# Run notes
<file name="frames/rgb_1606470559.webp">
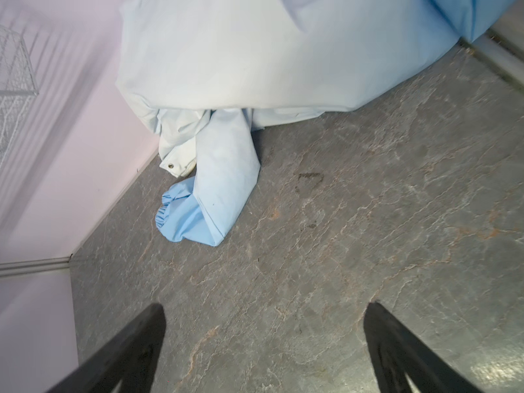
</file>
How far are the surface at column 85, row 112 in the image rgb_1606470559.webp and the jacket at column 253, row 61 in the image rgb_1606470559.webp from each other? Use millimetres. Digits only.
390
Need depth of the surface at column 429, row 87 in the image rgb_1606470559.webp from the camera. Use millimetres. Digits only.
267
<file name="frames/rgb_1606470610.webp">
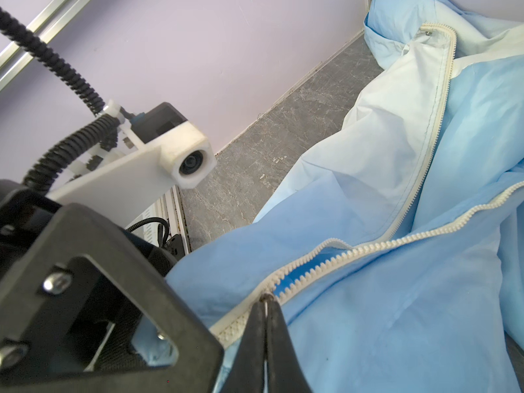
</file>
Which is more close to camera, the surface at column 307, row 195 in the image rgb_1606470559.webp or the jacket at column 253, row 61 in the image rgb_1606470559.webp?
jacket at column 253, row 61 in the image rgb_1606470559.webp
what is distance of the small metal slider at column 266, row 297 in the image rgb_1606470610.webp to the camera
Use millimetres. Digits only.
94
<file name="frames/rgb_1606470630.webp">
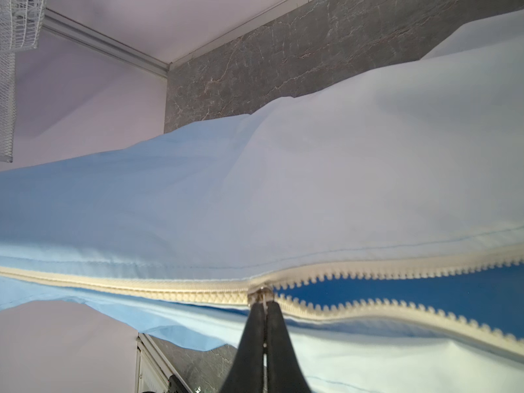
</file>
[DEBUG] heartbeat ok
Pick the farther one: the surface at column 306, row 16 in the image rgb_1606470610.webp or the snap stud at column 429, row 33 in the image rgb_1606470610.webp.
surface at column 306, row 16 in the image rgb_1606470610.webp
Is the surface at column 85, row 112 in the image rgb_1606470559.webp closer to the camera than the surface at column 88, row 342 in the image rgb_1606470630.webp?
Yep.
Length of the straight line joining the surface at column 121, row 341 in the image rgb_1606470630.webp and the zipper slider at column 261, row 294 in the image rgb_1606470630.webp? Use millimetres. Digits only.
794
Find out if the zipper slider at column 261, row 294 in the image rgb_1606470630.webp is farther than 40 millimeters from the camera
Yep.
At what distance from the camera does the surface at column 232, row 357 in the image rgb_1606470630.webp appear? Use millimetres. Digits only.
68
